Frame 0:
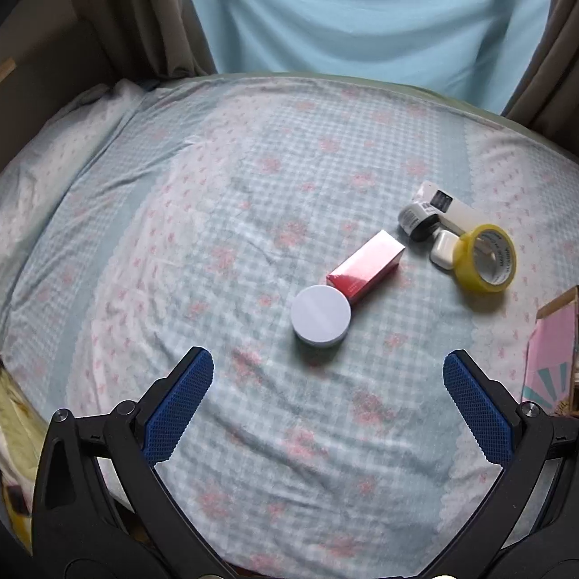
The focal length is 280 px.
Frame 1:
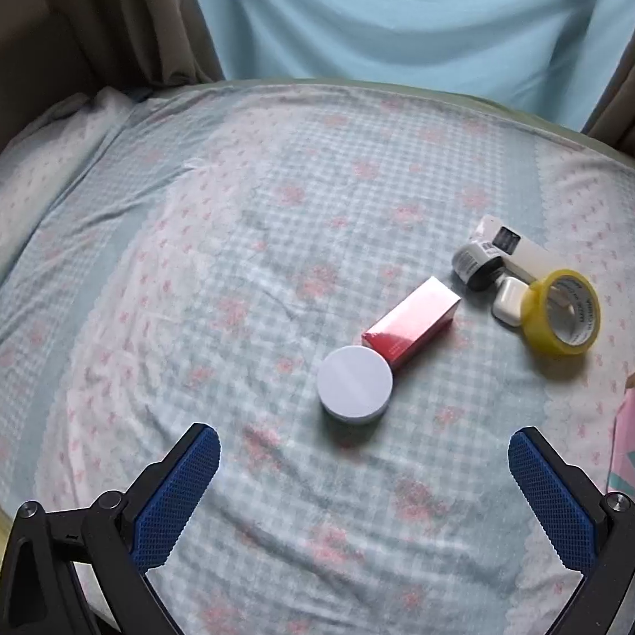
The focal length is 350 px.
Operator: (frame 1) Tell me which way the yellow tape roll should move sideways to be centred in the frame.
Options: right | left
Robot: left
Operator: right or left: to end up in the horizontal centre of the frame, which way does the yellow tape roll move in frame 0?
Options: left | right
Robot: left
